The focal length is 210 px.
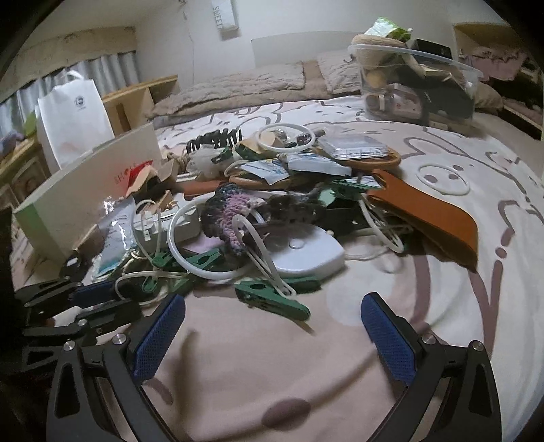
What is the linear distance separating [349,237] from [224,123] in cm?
62.3

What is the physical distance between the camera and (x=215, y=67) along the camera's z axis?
1.007 meters

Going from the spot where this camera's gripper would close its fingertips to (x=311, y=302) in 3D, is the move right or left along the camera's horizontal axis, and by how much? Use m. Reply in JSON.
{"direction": "right", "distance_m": 0.021}

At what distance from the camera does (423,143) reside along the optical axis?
290mm

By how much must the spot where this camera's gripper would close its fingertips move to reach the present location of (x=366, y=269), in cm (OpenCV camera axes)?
(6.1, -1.2, 0.0)

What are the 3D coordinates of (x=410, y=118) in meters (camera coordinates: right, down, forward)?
(0.347, -0.292, 0.388)

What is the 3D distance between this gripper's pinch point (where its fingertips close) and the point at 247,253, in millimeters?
31

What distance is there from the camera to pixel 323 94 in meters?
0.712

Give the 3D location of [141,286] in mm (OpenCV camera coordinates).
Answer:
(-105, 42, 139)

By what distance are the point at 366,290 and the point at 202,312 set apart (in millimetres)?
105

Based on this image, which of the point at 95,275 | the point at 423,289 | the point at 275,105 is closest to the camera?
the point at 423,289

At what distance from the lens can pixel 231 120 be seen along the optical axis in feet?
1.992

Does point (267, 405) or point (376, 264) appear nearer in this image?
point (267, 405)

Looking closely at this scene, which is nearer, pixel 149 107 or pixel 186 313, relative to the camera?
pixel 186 313

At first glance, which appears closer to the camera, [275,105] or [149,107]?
[275,105]

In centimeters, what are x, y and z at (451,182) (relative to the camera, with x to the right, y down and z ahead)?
(22.3, -6.5, 18.8)

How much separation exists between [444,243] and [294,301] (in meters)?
0.112

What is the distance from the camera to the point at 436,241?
0.377 feet

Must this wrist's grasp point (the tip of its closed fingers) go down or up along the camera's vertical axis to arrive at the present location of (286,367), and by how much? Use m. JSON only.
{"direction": "down", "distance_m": 0.029}

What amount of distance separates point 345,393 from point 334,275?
0.248ft

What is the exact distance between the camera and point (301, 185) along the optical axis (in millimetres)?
200

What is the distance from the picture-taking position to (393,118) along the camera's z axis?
0.413m

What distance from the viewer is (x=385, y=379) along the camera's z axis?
0.071 metres

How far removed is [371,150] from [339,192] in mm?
90

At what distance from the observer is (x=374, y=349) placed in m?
0.085

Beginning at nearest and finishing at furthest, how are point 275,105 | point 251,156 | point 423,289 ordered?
point 423,289
point 251,156
point 275,105

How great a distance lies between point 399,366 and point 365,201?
116mm
